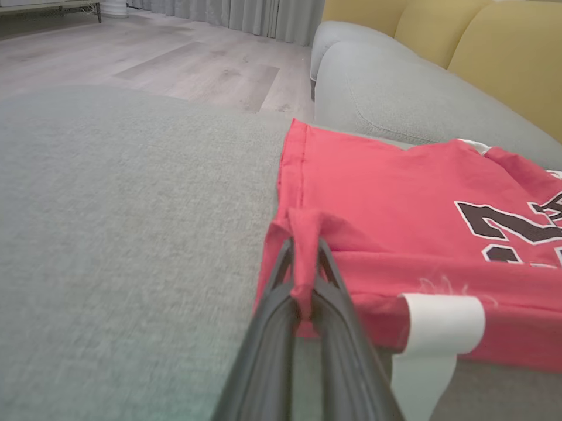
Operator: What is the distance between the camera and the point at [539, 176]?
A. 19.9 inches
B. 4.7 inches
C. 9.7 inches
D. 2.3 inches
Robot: C.
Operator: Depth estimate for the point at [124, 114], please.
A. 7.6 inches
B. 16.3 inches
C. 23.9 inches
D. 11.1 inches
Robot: D.
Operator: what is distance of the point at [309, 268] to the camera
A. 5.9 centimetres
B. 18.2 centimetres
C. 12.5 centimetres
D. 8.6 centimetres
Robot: D.
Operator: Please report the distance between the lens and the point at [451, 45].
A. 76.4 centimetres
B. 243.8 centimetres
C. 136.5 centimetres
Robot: C.
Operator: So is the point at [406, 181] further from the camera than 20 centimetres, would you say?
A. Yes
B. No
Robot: A.
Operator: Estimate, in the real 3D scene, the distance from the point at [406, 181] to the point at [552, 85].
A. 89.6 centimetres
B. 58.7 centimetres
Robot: A.
